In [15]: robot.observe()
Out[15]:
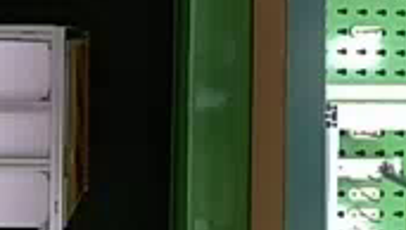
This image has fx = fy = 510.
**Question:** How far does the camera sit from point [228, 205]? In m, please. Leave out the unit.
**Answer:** 0.51

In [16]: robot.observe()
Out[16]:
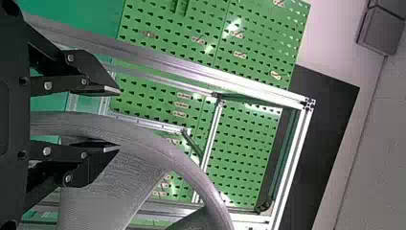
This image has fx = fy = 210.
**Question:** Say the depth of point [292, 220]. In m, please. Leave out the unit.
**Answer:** 1.49

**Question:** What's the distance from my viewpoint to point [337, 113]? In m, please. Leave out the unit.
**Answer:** 1.49

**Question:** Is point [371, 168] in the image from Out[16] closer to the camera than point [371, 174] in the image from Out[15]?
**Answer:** No.

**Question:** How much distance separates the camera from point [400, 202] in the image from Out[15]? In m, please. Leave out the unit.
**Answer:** 1.31

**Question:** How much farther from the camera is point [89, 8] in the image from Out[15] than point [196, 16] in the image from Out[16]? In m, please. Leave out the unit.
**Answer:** 0.17

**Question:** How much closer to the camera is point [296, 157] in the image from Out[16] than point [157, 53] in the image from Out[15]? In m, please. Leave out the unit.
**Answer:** 0.95

